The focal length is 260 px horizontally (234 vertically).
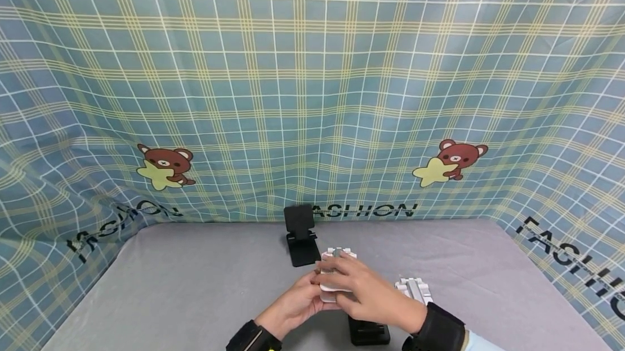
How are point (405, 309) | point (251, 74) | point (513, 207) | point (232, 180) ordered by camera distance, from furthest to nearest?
point (513, 207) > point (232, 180) > point (251, 74) > point (405, 309)

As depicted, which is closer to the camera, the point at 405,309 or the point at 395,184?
the point at 405,309

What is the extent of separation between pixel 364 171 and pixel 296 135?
0.183m

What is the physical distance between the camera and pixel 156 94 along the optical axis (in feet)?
1.463

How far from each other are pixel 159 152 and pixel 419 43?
1.739 feet

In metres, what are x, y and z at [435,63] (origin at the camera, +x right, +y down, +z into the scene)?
(0.209, -0.210, 0.443)

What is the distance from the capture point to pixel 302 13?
0.395m

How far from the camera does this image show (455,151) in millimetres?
572

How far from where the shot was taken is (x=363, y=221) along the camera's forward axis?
77.5 centimetres

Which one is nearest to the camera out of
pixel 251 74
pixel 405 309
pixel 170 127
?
pixel 405 309

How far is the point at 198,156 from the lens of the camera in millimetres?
549

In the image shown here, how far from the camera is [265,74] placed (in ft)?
1.460

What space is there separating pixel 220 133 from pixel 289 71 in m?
0.185

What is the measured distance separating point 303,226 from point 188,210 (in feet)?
1.035

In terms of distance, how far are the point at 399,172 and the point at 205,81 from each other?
1.464 ft

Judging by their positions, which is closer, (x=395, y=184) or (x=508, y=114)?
(x=508, y=114)

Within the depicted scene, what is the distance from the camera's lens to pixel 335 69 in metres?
0.453

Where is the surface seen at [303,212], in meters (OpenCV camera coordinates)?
(-0.022, 0.098, 0.625)

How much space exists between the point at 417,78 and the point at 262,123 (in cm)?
29.5

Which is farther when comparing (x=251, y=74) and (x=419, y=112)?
(x=419, y=112)

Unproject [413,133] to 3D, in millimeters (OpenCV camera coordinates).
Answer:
(208, -95, 537)

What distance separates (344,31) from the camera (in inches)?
16.26

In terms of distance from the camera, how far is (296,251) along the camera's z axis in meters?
0.667
